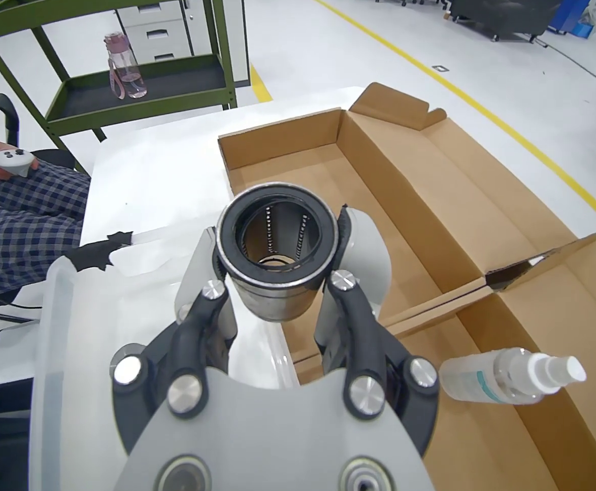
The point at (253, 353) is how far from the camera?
272 millimeters
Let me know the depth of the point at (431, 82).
1852 millimeters
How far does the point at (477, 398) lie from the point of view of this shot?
208 millimeters
